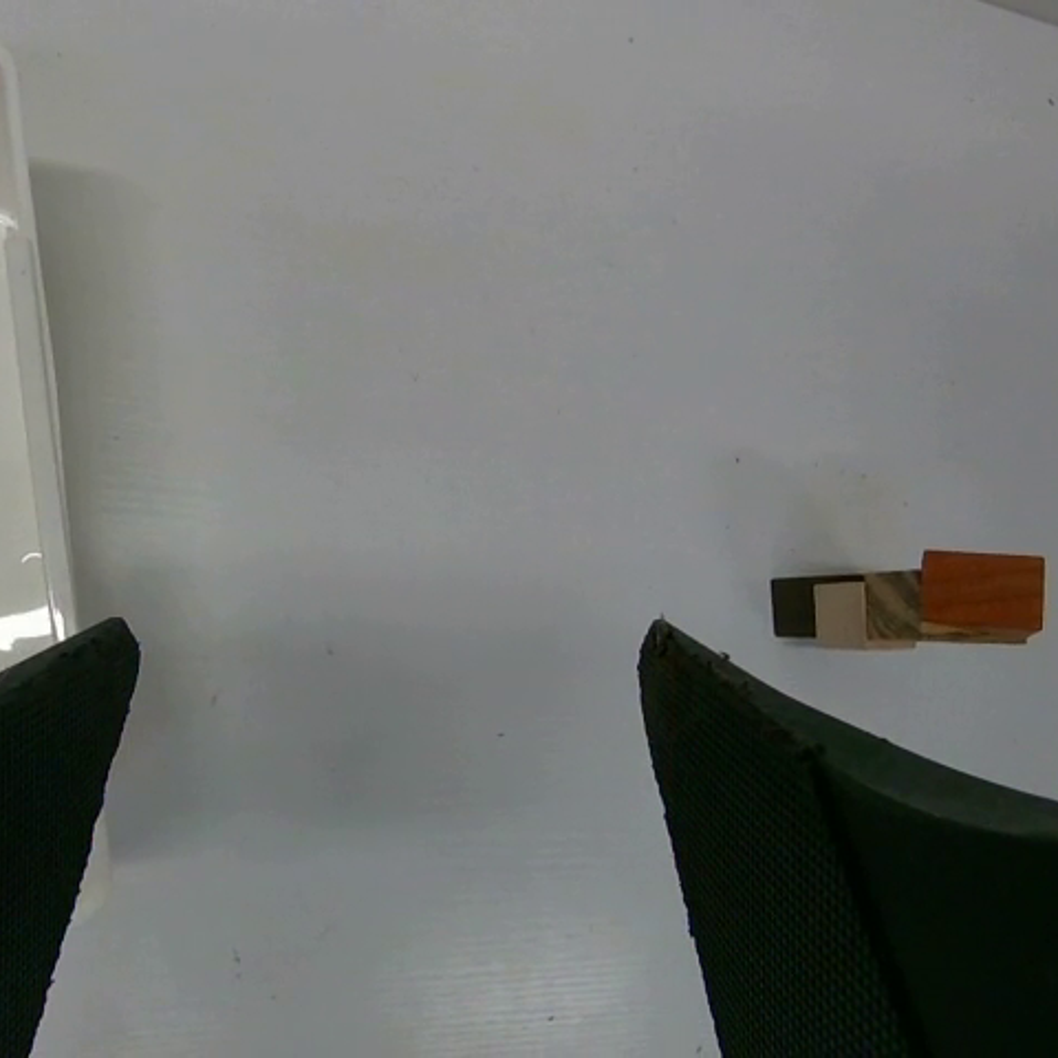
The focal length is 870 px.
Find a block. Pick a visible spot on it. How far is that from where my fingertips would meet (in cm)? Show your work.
Where the fingertips would meet: pixel (381, 633), depth ≈ 14.9 cm
Block: pixel (977, 596), depth ≈ 35.0 cm
Ahead = object depth - fingertip depth = 35.0 - 14.9 = 20.1 cm
Right of the fingertips ≈ 23.5 cm
Down from the fingertips ≈ 0.8 cm
Total distance = √(ahead² + right² + down²) = √(20.1² + 23.5² + 0.8²) = 30.9 cm
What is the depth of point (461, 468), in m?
0.393
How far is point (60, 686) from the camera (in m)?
0.122
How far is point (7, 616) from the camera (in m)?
0.327
